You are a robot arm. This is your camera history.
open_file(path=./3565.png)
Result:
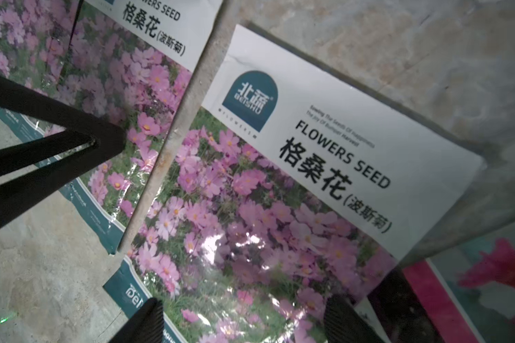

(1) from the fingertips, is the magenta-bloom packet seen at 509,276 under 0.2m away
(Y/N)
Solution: Y
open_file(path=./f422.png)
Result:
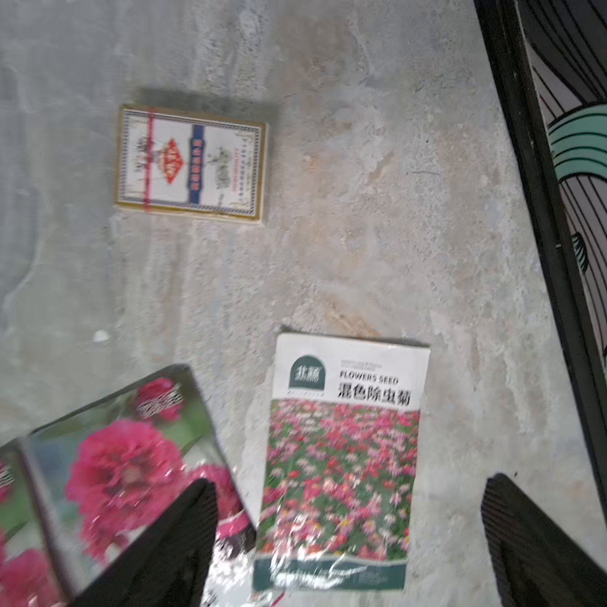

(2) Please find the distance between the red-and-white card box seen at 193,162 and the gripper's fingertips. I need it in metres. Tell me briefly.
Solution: 0.20m in a straight line.
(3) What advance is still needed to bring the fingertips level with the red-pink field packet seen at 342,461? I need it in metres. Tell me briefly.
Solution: About 0.12m.
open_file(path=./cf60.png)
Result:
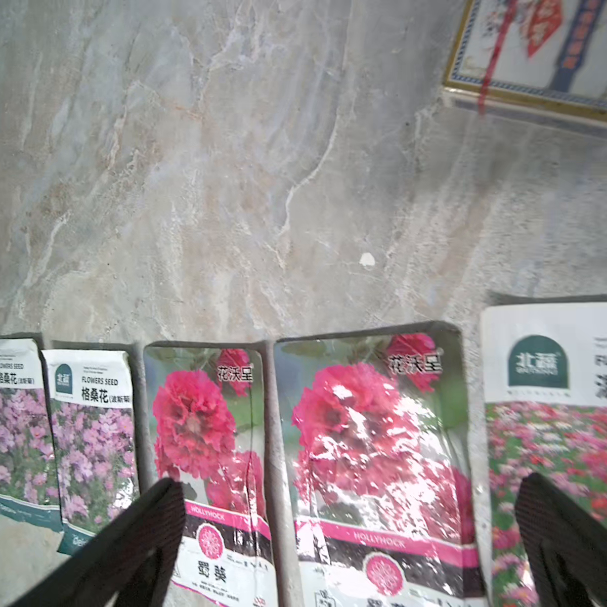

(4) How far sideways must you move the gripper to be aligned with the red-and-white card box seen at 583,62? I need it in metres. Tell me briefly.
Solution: Roughly 0.10m right.
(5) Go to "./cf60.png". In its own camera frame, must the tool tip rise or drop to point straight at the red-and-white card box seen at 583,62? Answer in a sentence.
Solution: Nudge it up.
